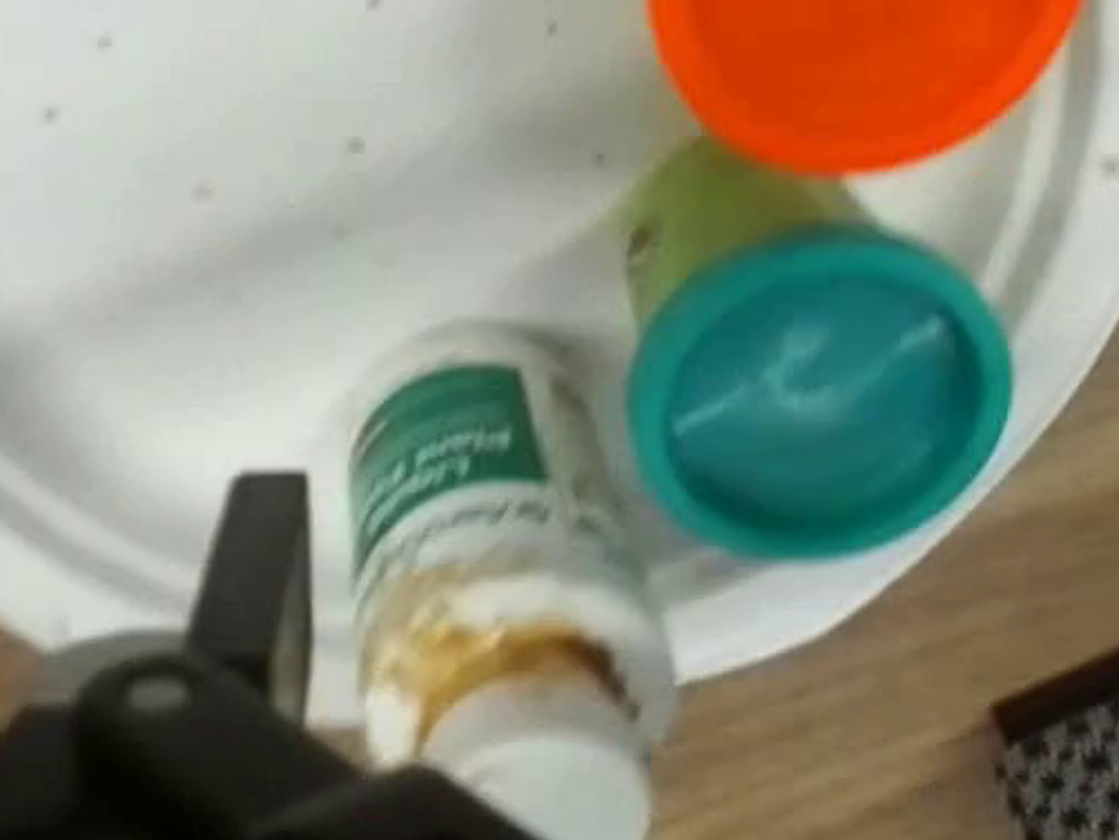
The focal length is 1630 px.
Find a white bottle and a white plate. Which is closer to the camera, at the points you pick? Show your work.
White bottle: at (511, 622), depth ≈ 20.5 cm
White plate: at (154, 88), depth ≈ 24.7 cm
Comparison: 20.5 < 24.7
Answer: white bottle
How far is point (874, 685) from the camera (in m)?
0.32
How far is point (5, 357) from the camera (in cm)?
26.6
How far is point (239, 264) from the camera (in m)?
0.26
